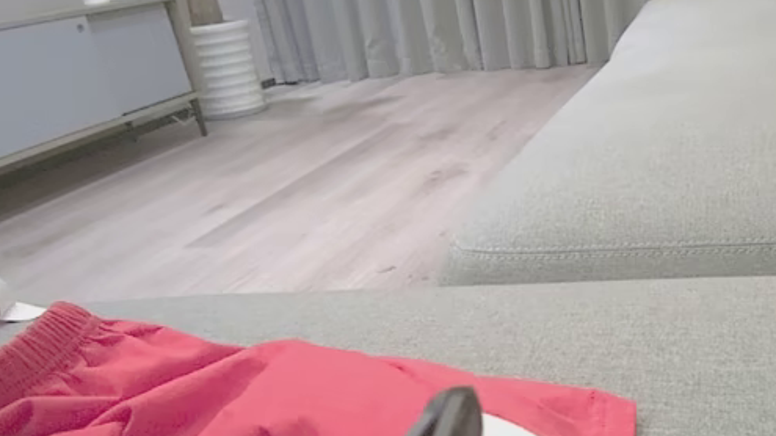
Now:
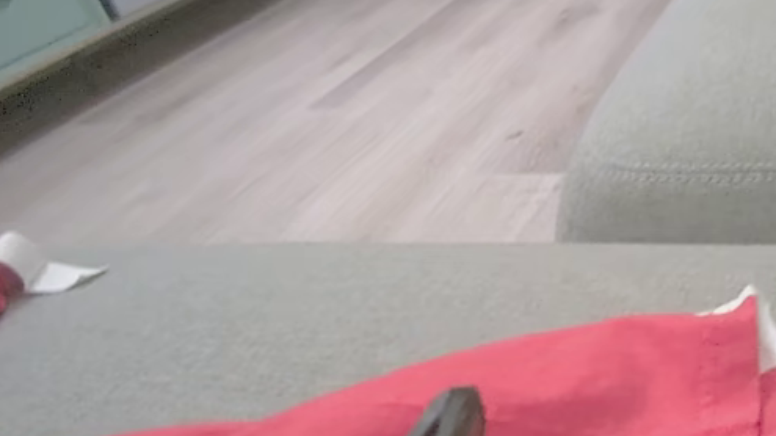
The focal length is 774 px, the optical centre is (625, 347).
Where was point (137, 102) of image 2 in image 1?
[2, 239]
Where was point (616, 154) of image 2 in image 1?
[475, 242]
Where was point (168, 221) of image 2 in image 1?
hidden
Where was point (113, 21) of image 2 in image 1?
out of view
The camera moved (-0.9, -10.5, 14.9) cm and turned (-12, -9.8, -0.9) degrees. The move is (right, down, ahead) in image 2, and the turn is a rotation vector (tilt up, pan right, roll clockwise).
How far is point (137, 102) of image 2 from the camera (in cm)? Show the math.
Match in image 1: (2, 239)
Lens distortion: too large to triangulate
Depth: about 195.9 cm
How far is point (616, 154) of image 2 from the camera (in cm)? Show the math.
Match in image 1: (475, 242)
Lens distortion: small
Without the rotation = (475, 242) rotated by (12, 9.8, 0.9) degrees = (608, 71)
Disparity in y = 71 - 154 = -83 px
Pixels from centre = 71 - 347 = -276 px
Depth = (focal length * move down - pixels from centre * move ahead) / disparity = (774 * (-10.5) - (-276) * 14.9) / (-83) = (-8127 - (-4112.4)) / (-83) = -4014.6 / (-83) = 48.4 cm
